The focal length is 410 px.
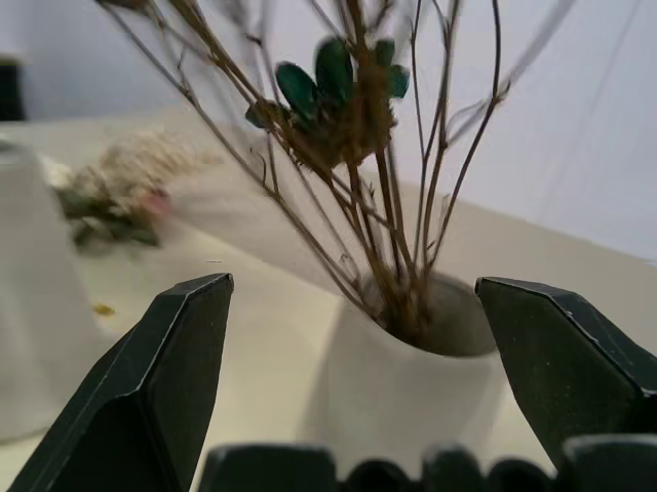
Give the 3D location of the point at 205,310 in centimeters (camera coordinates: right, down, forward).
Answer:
(-2.4, 1.3, 8.2)

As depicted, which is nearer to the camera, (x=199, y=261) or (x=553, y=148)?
(x=199, y=261)

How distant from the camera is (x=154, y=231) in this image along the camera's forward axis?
1.420 ft

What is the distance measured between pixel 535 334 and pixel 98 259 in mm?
391

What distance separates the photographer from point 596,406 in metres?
0.064

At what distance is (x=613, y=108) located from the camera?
20.45 inches

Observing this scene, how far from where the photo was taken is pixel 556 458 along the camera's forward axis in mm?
70

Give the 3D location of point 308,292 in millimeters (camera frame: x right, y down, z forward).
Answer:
(-14, 46, 384)

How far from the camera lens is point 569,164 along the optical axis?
0.566 metres

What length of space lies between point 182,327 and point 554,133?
0.625m

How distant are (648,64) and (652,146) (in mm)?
101

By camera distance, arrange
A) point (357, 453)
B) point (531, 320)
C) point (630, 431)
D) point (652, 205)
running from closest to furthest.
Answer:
point (630, 431), point (531, 320), point (357, 453), point (652, 205)

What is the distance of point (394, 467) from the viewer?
0.056m

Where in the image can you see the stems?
(396, 257)

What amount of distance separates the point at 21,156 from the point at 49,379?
0.382ft

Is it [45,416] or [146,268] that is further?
[146,268]

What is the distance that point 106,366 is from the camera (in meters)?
0.061

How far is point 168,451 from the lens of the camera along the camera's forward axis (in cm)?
6.3
